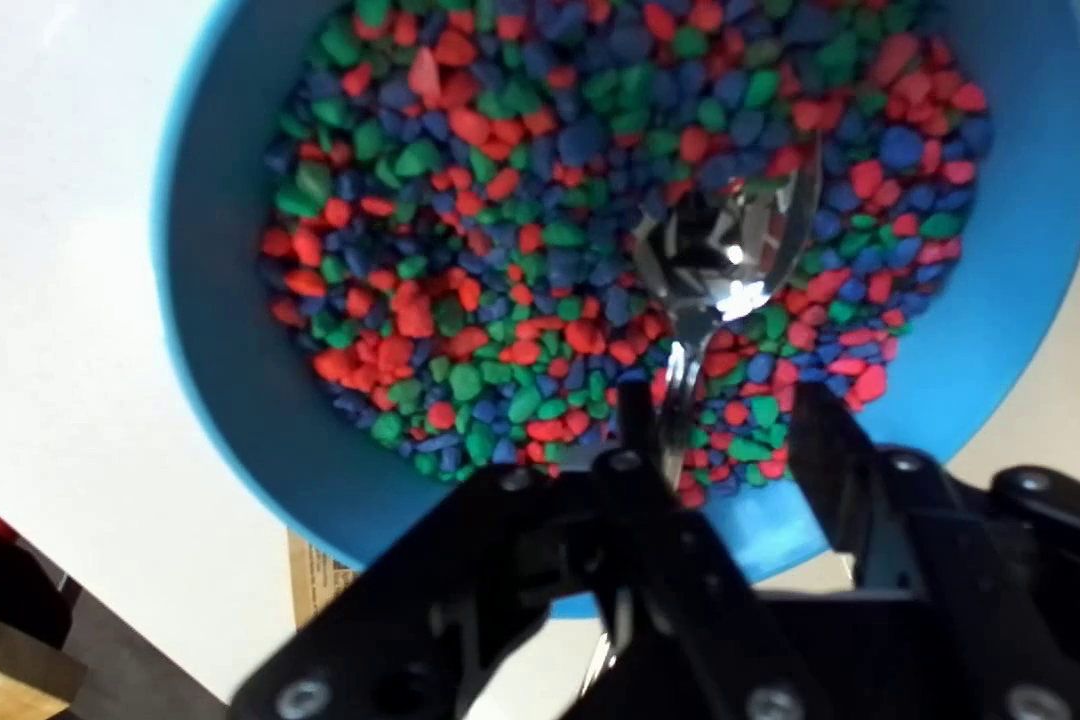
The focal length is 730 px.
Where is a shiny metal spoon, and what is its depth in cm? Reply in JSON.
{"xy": [715, 256], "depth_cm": 16.1}
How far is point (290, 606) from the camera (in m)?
0.261
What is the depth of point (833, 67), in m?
0.144
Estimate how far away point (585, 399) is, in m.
0.183
